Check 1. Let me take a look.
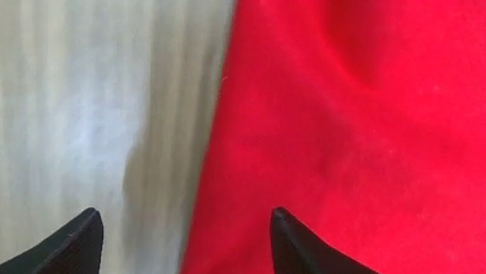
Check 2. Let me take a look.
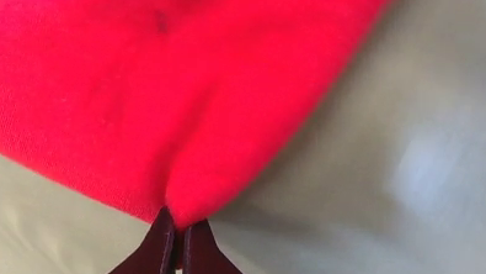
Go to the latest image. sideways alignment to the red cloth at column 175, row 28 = Left 0.1cm
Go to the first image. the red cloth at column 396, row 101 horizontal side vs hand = Right
